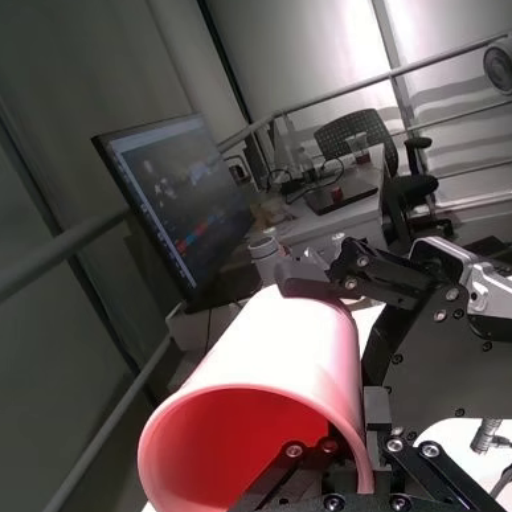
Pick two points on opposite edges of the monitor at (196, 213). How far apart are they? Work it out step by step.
Actual span ≈ 36.7 cm
Endpoints: (144, 125), (225, 262)
Apparent span = √((225 - 144)² + (262 - 125)²) = 159 px
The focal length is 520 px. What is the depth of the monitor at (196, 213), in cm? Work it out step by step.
Depth = focal length × actual span / apparent span = 520 × 36.7 / 159 = 120.0 cm
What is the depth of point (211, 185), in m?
1.409
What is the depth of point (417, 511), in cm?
10.9
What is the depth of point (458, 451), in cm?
48.4
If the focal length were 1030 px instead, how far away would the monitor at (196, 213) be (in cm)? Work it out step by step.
Depth = focal length × actual span / apparent span = 1030 × 36.7 / 159 = 237.7 cm
